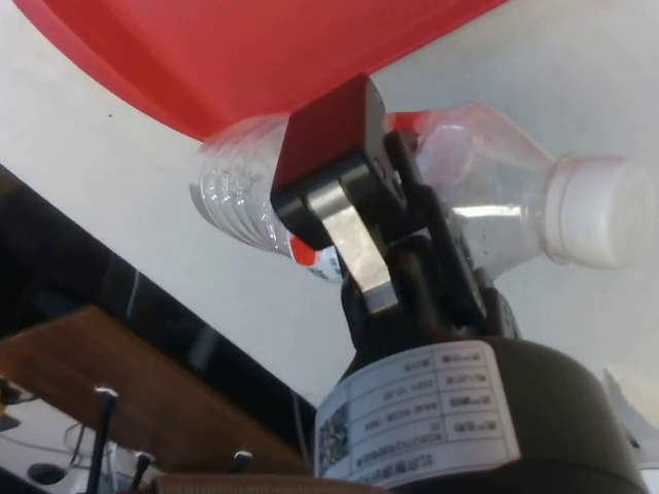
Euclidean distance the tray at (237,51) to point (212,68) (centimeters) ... 2.5
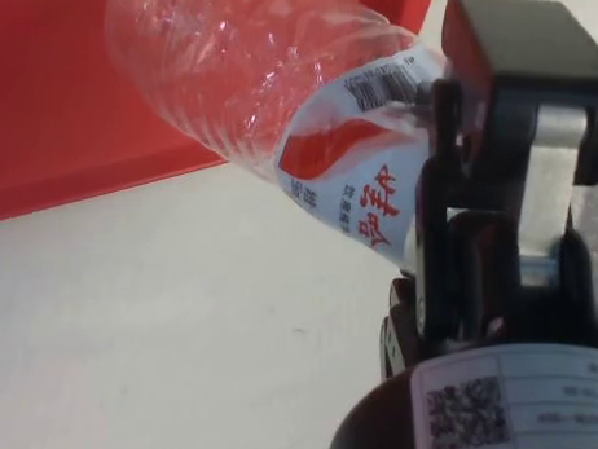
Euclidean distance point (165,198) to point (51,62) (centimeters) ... 10.5
